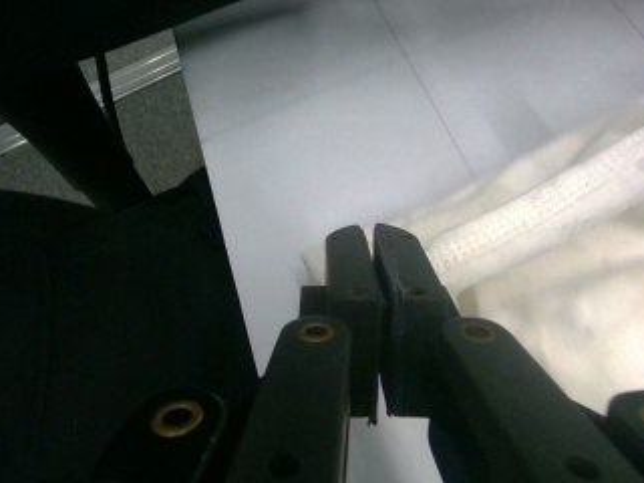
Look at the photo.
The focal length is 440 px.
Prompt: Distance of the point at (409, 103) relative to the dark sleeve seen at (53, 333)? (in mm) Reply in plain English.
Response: The vector from the dark sleeve seen at (53, 333) to the point at (409, 103) has a length of 198 mm.

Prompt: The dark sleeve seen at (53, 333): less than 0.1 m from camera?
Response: no

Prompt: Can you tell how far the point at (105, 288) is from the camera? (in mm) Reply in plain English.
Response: The point at (105, 288) sits 220 mm from the camera.

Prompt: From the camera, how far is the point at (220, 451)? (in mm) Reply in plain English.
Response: From the viewpoint of this photo, the point at (220, 451) is 53 mm away.

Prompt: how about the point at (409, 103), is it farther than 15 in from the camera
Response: no

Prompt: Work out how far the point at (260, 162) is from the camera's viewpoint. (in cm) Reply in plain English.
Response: Measured from the camera, the point at (260, 162) is 20.0 cm away.

